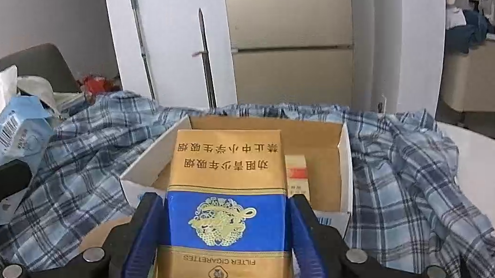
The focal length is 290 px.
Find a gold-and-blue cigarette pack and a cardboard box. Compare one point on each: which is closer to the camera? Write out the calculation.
Gold-and-blue cigarette pack: pixel (225, 245), depth ~ 10.2 cm
Cardboard box: pixel (324, 143), depth ~ 38.9 cm
Comparison: 10.2 < 38.9
Closer to the camera: gold-and-blue cigarette pack
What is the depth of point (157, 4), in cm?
167.9
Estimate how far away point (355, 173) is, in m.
0.330
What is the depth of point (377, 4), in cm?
133.7
